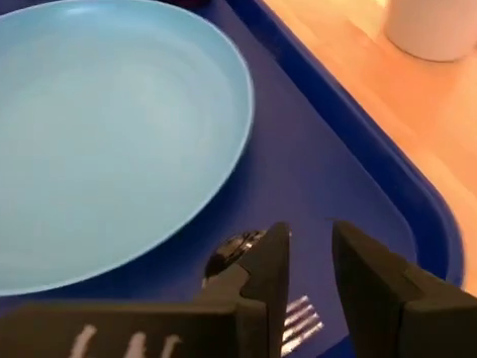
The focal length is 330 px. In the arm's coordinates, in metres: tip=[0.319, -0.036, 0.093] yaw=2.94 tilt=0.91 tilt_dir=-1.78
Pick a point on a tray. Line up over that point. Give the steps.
Tray: at (323, 170)
Where the gripper would land: (293, 296)
Offset right in the picture ≈ 0.025 m
Offset up in the picture ≈ 0.091 m
Picture right, in the arm's axes = (cos(yaw), sin(yaw)) = (cos(2.94), sin(2.94)) = (-0.980, 0.200)
Picture up, in the arm's axes = (-sin(yaw), cos(yaw)) = (-0.200, -0.980)
Move = offset right * picture right + offset up * picture up = 0.025 * (-0.980, 0.200) + 0.091 * (-0.200, -0.980) = (-0.043, -0.084) m
Target = tip + move = (0.319, -0.036) + (-0.043, -0.084) = (0.276, -0.120) m
Distance to move = sqrt((-0.043)^2 + (-0.084)^2) = 0.094 m
Lined up already (within 0.02 m)? 0.094 >= 0.02, so no
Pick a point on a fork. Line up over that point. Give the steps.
Fork: at (303, 324)
Where the gripper would land: (293, 296)
Offset right in the picture ≈ 0.006 m
Offset up in the picture ≈ -0.015 m
Picture right, in the arm's axes = (cos(yaw), sin(yaw)) = (cos(2.94), sin(2.94)) = (-0.980, 0.200)
Picture up, in the arm's axes = (-sin(yaw), cos(yaw)) = (-0.200, -0.980)
Move = offset right * picture right + offset up * picture up = 0.006 * (-0.980, 0.200) + (-0.015) * (-0.200, -0.980) = (-0.003, 0.016) m
Target = tip + move = (0.319, -0.036) + (-0.003, 0.016) = (0.316, -0.020) m
Distance to move = sqrt((-0.003)^2 + 0.016^2) = 0.016 m
Lined up already (within 0.02 m)? 0.016 < 0.02, so yes
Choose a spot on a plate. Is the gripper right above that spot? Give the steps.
Plate: at (104, 90)
Where the gripper would land: (293, 296)
Offset right in the picture ≈ -0.153 m
Offset up in the picture ≈ 0.159 m
Picture right, in the arm's axes = (cos(yaw), sin(yaw)) = (cos(2.94), sin(2.94)) = (-0.980, 0.200)
Picture up, in the arm's axes = (-sin(yaw), cos(yaw)) = (-0.200, -0.980)
Move = offset right * picture right + offset up * picture up = -0.153 * (-0.980, 0.200) + 0.159 * (-0.200, -0.980) = (0.118, -0.186) m
Target = tip + move = (0.319, -0.036) + (0.118, -0.186) = (0.437, -0.222) m
Distance to move = sqrt(0.118^2 + (-0.186)^2) = 0.220 m
Lined up (within 0.02 m)? 0.220 >= 0.02, so no
